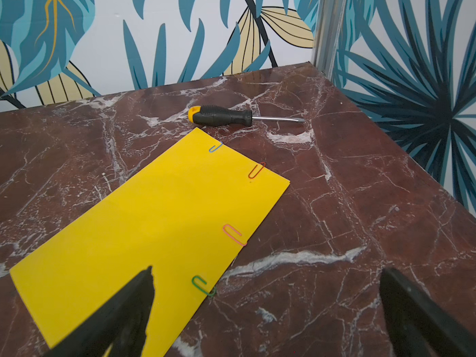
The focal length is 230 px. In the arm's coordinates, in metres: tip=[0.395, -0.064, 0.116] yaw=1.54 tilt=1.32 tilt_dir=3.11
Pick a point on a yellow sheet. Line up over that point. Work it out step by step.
Yellow sheet: pixel (143, 231)
Where the gripper would land: (265, 344)
Error right in the image: about -0.116 m
Error up in the image: about 0.077 m
Image right, in the arm's axes = (cos(yaw), sin(yaw)) = (cos(1.54), sin(1.54)) = (0.031, 1.000)
Image up, in the arm's axes = (-sin(yaw), cos(yaw)) = (-1.000, 0.031)
Move = error right * image right + error up * image up = -0.116 * (0.031, 1.000) + 0.077 * (-1.000, 0.031) = (-0.081, -0.114) m
New position = tip + move = (0.395, -0.064) + (-0.081, -0.114) = (0.314, -0.178) m
Length of the move = sqrt((-0.081)^2 + (-0.114)^2) = 0.140 m
Already lined up (within 0.02 m)? 0.140 >= 0.02, so no
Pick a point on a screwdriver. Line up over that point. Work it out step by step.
Screwdriver: pixel (224, 115)
Where the gripper would land: (265, 344)
Error right in the image: about -0.058 m
Error up in the image: about 0.226 m
Image right, in the arm's axes = (cos(yaw), sin(yaw)) = (cos(1.54), sin(1.54)) = (0.031, 1.000)
Image up, in the arm's axes = (-sin(yaw), cos(yaw)) = (-1.000, 0.031)
Move = error right * image right + error up * image up = -0.058 * (0.031, 1.000) + 0.226 * (-1.000, 0.031) = (-0.228, -0.051) m
New position = tip + move = (0.395, -0.064) + (-0.228, -0.051) = (0.167, -0.115) m
Length of the move = sqrt((-0.228)^2 + (-0.051)^2) = 0.234 m
Already lined up (within 0.02 m)? 0.234 >= 0.02, so no
